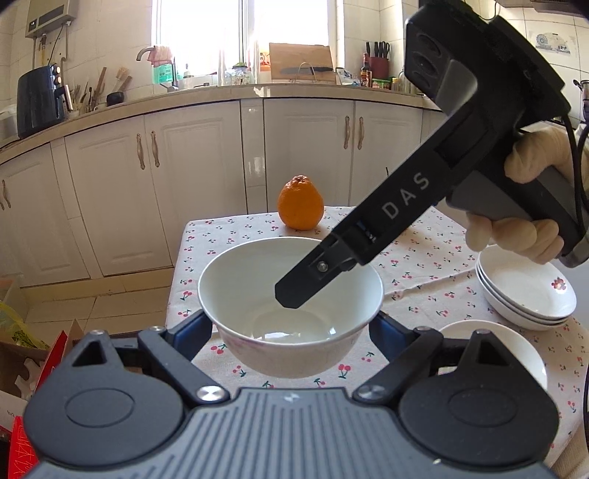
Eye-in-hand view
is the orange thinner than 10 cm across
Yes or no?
yes
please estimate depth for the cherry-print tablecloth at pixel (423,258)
about 41 cm
